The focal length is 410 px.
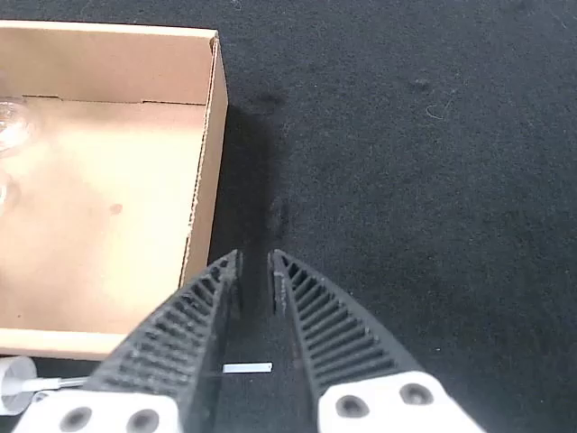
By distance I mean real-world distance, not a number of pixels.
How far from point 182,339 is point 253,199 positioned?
130 millimetres

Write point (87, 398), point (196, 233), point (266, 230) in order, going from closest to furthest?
point (87, 398), point (196, 233), point (266, 230)

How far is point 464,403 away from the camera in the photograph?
0.580 ft

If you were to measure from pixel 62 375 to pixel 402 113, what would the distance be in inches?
8.68

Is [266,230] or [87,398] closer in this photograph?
[87,398]

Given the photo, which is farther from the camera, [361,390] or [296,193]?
[296,193]

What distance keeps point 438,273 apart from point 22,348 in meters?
0.180

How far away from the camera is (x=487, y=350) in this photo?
0.609 feet

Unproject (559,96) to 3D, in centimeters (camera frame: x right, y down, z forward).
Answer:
(16.4, -6.9, 24.4)

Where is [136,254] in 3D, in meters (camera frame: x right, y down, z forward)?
(-0.073, 0.021, 0.204)

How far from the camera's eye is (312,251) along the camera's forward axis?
20.6cm

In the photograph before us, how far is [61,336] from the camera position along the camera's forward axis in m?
0.151

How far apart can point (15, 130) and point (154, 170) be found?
84 millimetres

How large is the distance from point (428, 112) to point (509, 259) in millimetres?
94

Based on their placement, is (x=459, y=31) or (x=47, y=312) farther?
(x=459, y=31)

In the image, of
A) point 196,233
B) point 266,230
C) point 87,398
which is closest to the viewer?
point 87,398

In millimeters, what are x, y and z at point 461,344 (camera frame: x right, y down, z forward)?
(81, 60, 187)

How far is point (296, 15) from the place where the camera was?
275mm

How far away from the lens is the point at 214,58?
0.201 meters

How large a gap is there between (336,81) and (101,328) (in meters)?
0.188

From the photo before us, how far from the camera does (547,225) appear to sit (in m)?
0.210

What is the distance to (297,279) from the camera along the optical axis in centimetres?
11.8

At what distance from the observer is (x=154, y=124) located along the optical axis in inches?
9.28
